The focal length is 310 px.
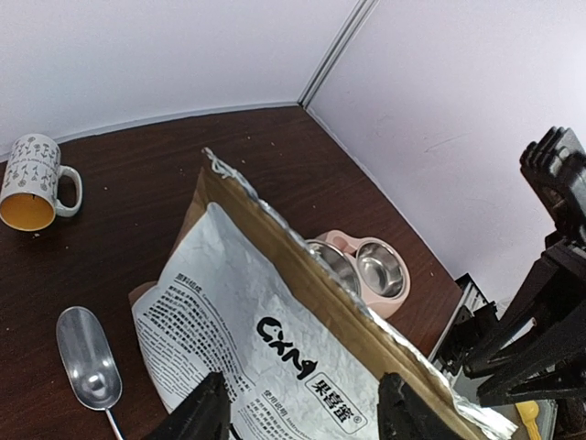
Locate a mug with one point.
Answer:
(32,183)

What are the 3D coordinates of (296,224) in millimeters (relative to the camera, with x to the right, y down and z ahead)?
(-9, -10, 583)

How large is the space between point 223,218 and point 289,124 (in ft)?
2.21

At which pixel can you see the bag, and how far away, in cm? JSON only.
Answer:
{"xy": [256, 321], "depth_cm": 16.9}

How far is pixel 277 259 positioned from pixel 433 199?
0.71 metres

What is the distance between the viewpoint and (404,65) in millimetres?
694

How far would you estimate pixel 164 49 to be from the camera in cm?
46.9

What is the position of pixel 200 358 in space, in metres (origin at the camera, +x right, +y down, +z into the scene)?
(-0.070, 0.091, 0.196)

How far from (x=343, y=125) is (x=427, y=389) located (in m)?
0.83

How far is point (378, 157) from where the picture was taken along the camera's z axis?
82.6 cm

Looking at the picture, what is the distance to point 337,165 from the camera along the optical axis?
77.2 cm

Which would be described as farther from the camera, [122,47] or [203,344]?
[122,47]

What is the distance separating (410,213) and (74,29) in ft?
2.81

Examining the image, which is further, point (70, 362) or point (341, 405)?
point (70, 362)

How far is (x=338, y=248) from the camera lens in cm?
49.2

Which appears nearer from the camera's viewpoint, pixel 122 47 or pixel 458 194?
pixel 122 47

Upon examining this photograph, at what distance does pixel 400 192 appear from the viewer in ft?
2.67

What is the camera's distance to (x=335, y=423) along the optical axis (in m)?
0.15

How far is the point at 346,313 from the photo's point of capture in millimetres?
143
